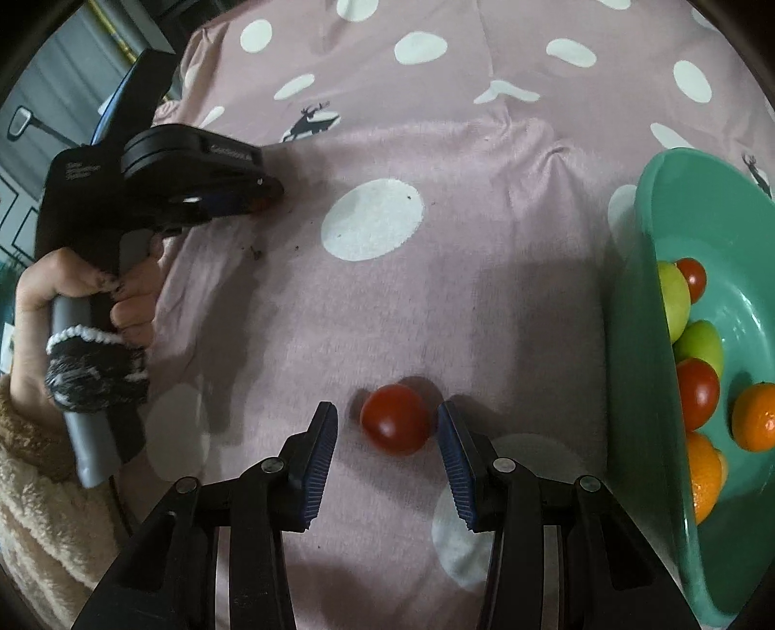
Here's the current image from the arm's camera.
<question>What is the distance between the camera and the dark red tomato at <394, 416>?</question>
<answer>about 0.109m</answer>
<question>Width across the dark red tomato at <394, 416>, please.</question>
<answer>about 0.029m</answer>
